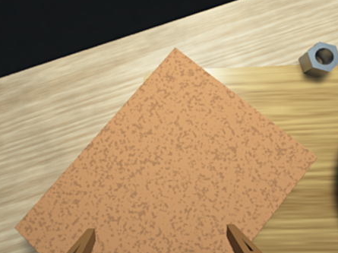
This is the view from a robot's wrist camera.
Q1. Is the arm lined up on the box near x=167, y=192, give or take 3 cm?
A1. yes

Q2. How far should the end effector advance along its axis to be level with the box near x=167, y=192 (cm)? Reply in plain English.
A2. The forward distance from the fingertips along the gripper's axis to the box near x=167, y=192 is 7.3 cm.

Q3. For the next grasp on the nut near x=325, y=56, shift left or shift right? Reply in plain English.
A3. Horizontally, the nut near x=325, y=56 is offset from the gripper to the right.

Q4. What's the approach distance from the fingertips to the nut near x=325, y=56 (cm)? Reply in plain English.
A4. Depth-wise, along the approach, the nut near x=325, y=56 lies in front of the fingers by 14.6 cm.

